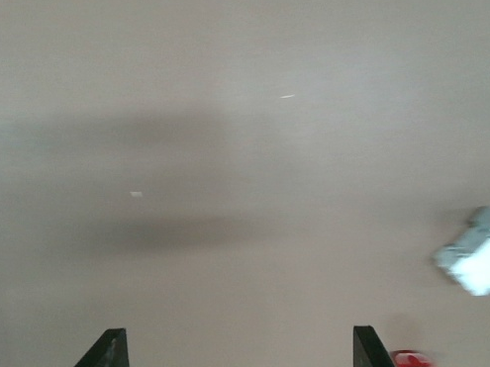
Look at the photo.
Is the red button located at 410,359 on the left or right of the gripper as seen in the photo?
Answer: It's right for the red button located at 410,359.
